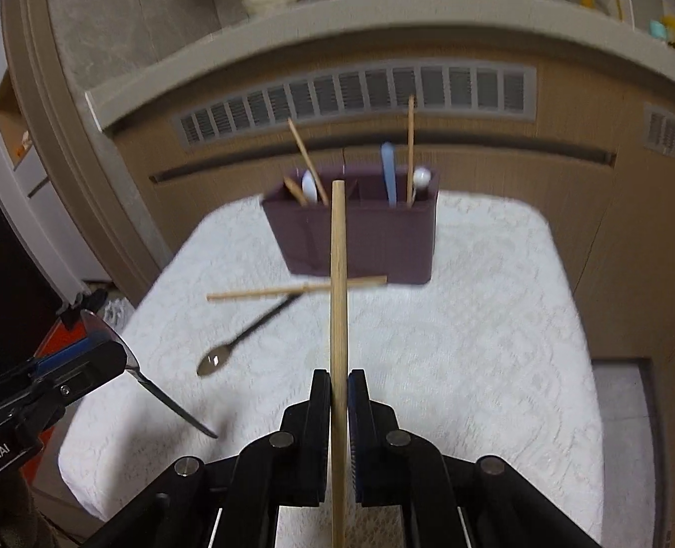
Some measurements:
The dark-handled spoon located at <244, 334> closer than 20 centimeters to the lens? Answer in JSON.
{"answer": false}
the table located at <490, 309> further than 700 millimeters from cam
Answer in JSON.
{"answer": false}
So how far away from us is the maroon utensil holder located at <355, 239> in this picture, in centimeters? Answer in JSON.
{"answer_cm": 31.9}
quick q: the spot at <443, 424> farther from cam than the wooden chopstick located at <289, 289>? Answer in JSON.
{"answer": false}
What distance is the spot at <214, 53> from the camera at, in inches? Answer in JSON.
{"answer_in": 13.7}
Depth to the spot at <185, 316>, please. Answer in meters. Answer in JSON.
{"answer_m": 0.378}
